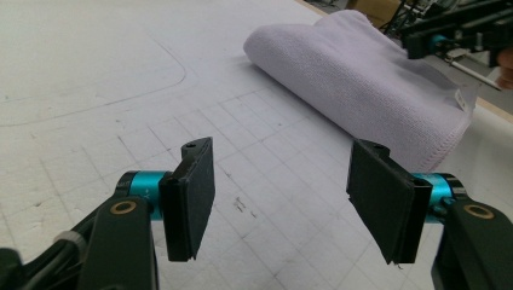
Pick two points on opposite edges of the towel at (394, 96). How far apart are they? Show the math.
Actual size ≈ 17.3 cm
Edges: (275, 24), (460, 137)
Size in the image = √((460 - 275)² + (137 - 24)²) = 217 px
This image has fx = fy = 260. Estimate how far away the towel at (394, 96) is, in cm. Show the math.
Depth = focal length × actual size / size in the image = 260 × 17.3 / 217 = 20.7 cm
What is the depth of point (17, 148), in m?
0.137
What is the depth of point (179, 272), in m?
0.116
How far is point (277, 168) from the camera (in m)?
0.176
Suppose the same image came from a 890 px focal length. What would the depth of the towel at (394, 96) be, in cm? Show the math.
Depth = focal length × actual size / size in the image = 890 × 17.3 / 217 = 71.0 cm
